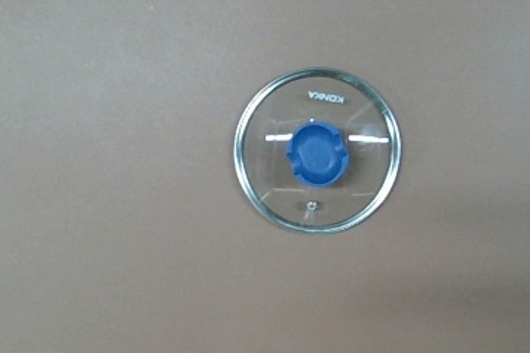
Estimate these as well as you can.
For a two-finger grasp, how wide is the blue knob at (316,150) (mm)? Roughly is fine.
The breadth of the blue knob at (316,150) is about 52 mm.

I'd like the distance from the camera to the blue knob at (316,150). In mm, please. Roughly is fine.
The estimated depth of the blue knob at (316,150) from the camera is 552 mm.

